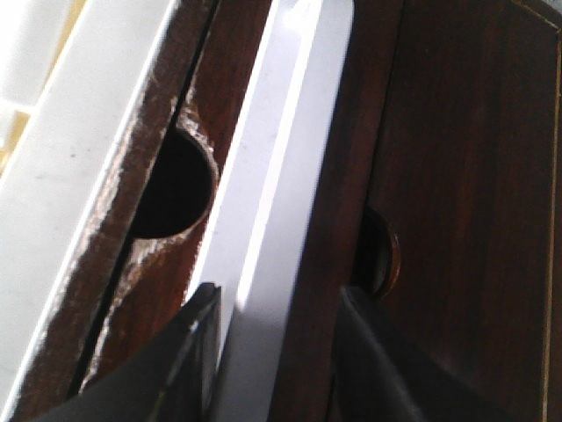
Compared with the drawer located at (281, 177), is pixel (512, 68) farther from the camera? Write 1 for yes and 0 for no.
1

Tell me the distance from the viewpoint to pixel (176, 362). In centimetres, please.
7.7

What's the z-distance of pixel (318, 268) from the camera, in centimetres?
15.6

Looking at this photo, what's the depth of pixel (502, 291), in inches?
7.5

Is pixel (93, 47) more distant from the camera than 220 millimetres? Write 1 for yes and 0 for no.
0

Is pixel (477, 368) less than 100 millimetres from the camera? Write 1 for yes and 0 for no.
0

